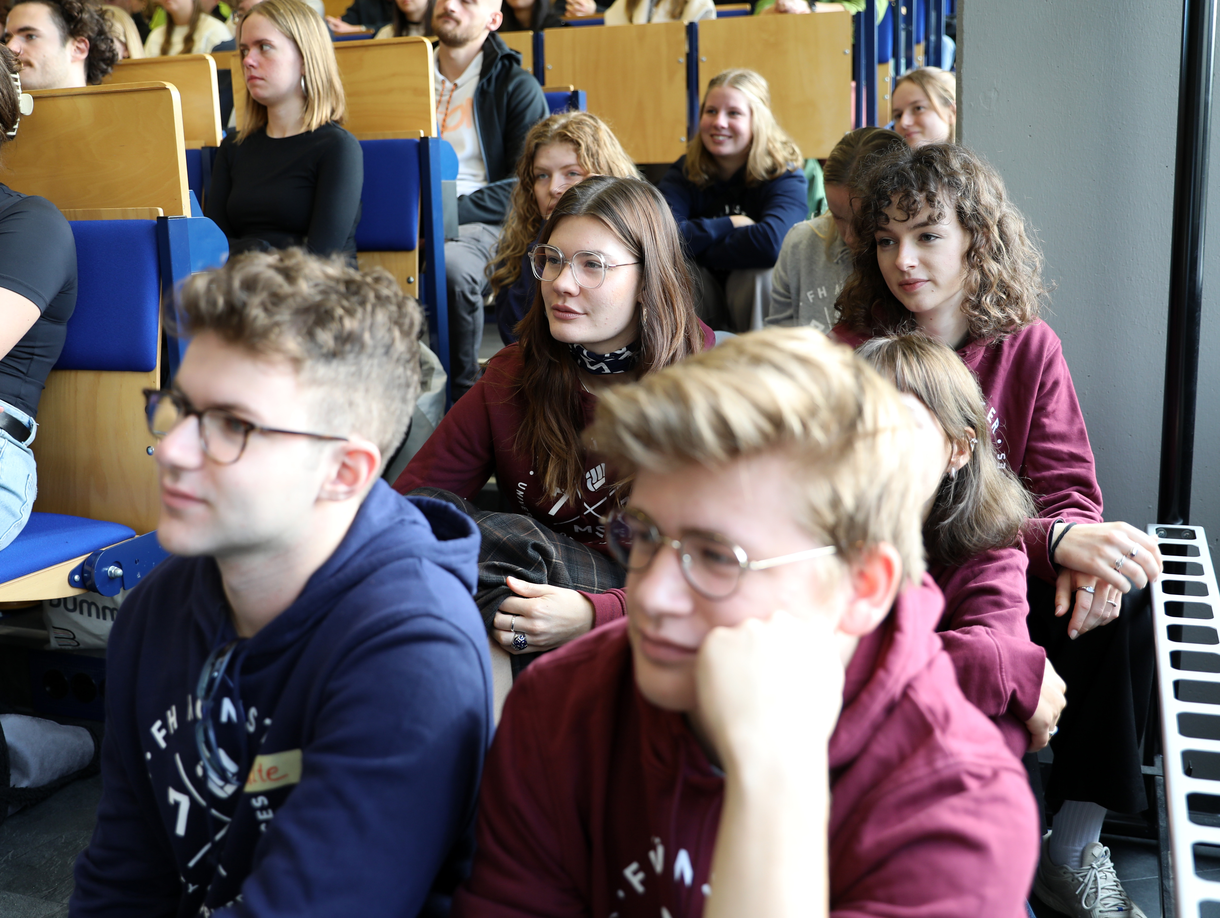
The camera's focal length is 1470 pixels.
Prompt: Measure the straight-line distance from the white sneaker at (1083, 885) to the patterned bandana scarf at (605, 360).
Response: 1.04 meters or so.

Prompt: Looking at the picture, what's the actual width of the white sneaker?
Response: Roughly 0.12 meters.

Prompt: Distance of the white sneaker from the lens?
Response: About 2.12 meters from the camera.

